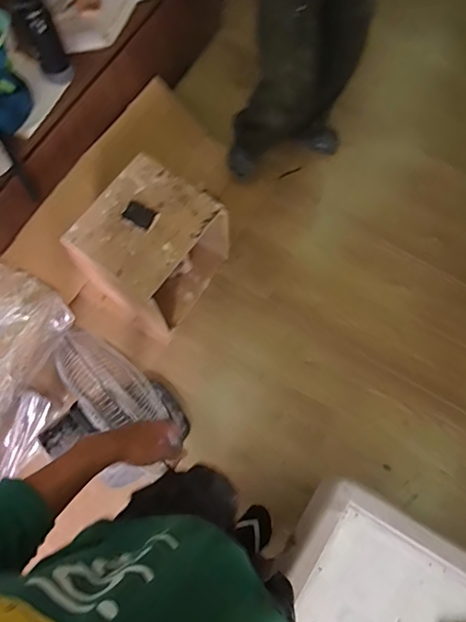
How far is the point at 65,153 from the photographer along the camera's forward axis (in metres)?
1.51

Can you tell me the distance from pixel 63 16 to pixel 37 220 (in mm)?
598

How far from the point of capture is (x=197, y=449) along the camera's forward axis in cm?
144.1

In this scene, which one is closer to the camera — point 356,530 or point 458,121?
point 356,530

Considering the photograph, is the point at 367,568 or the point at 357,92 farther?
the point at 357,92

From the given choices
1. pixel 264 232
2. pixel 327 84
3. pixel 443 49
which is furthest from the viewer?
pixel 443 49

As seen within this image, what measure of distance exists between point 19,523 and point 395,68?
7.530 ft

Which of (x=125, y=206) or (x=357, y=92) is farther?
(x=357, y=92)

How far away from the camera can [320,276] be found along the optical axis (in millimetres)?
1631

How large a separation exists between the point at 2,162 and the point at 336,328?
1066mm

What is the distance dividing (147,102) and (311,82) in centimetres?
64.1

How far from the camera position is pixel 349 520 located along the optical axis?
42.53 inches

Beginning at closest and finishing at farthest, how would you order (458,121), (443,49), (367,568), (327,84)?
(367,568) → (327,84) → (458,121) → (443,49)

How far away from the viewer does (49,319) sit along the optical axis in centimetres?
84.2

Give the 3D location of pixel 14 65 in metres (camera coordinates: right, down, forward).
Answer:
(-0.621, -0.696, 1.437)

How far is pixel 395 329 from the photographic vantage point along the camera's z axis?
155.3 centimetres

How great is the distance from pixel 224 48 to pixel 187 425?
130.8cm

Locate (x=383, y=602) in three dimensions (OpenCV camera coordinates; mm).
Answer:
(333, 642, 1024)

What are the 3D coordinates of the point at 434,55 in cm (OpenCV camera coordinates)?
(90.0, -113.4, 218.4)

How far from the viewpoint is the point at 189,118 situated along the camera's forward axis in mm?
1732

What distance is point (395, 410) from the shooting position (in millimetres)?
1481

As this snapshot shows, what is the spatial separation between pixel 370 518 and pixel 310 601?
22.3cm

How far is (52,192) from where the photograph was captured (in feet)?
5.07
